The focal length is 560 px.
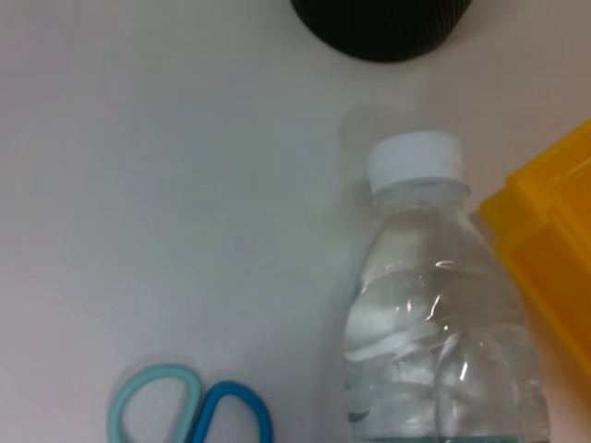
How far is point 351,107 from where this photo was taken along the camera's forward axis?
22.6cm

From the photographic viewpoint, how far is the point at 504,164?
0.754ft

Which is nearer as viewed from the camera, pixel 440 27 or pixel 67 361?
pixel 67 361

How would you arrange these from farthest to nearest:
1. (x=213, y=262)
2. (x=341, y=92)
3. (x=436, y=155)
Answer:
(x=341, y=92), (x=213, y=262), (x=436, y=155)

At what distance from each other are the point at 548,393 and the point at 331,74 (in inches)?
5.80

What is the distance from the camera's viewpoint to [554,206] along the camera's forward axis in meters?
0.163

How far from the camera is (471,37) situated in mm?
244

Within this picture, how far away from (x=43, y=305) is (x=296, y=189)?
9.6 centimetres

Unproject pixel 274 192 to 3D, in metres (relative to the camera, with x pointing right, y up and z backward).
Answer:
(-0.010, 0.012, -0.211)

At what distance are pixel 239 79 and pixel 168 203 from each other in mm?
58

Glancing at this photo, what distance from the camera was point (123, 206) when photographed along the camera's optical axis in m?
0.201

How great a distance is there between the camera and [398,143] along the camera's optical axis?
7.03 inches

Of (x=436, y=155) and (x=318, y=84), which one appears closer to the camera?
(x=436, y=155)

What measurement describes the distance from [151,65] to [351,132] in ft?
0.269

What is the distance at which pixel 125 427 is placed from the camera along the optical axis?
0.594 ft

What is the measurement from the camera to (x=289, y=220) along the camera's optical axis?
20.9cm

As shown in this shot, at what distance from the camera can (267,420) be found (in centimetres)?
18.6

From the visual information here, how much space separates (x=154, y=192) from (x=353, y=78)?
3.64 inches

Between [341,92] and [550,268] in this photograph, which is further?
[341,92]

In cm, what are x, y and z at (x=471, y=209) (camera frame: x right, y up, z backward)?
(6.7, 0.5, -22.2)

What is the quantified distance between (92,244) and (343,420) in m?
0.106

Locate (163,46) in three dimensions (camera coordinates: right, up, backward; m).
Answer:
(-0.054, 0.069, -0.221)

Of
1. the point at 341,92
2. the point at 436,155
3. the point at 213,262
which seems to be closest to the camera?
the point at 436,155
